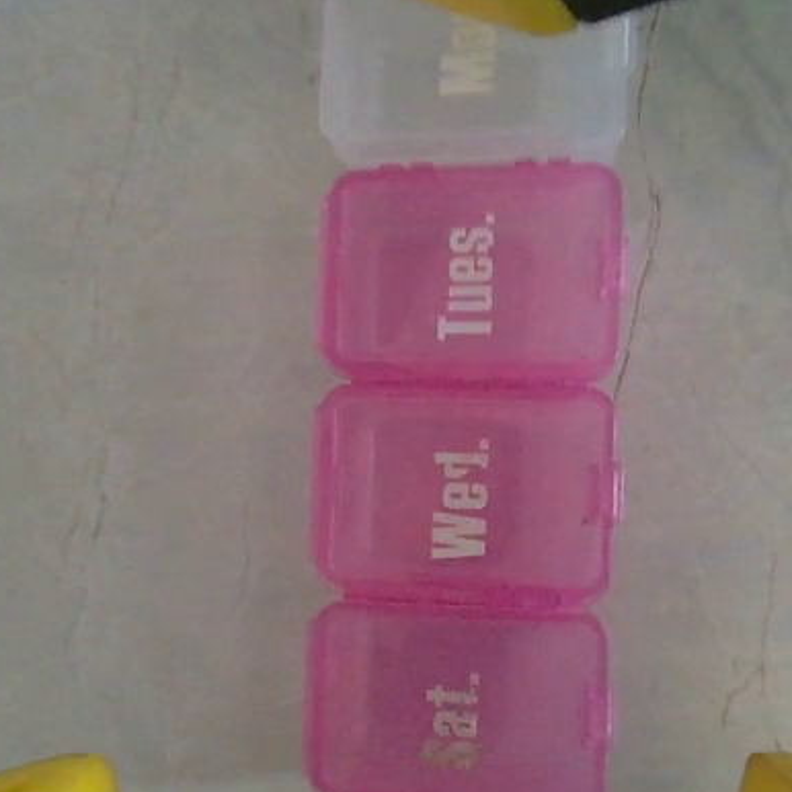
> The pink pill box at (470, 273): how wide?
Maybe 1.5 inches.
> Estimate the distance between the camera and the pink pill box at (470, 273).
It's 4.1 inches away.
